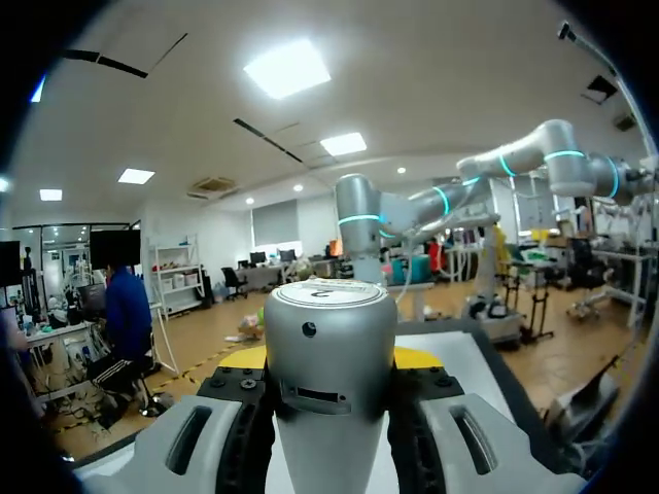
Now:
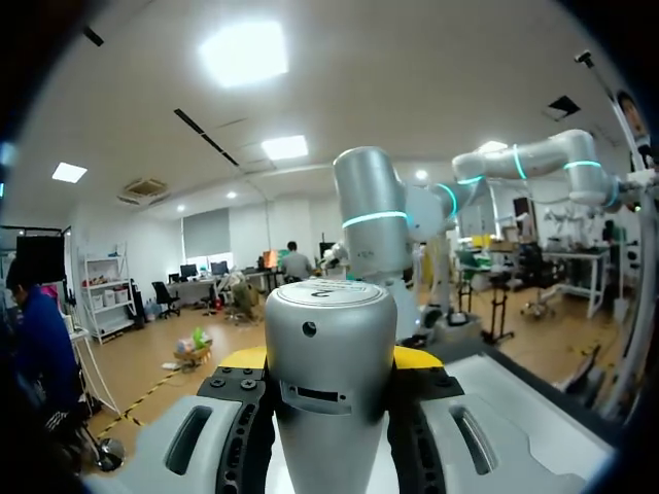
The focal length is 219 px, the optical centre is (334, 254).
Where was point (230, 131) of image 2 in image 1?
[289, 133]
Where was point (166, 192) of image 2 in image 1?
[234, 188]
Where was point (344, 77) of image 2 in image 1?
[384, 78]
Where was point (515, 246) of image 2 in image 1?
[568, 242]
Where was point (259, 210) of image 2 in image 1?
[327, 201]
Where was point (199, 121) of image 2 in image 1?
[258, 127]
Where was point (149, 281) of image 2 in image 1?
[219, 267]
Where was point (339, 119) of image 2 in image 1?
[389, 116]
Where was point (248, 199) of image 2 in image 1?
[315, 191]
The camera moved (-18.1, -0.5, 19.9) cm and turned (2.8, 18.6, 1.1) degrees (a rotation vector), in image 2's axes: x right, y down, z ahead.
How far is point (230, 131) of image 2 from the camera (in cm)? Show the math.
Match in image 1: (289, 133)
Lens distortion: too large to triangulate
Depth ≈ 210.4 cm
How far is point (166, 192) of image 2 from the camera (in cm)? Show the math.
Match in image 1: (234, 188)
Lens distortion: too large to triangulate
Depth ≈ 327.8 cm
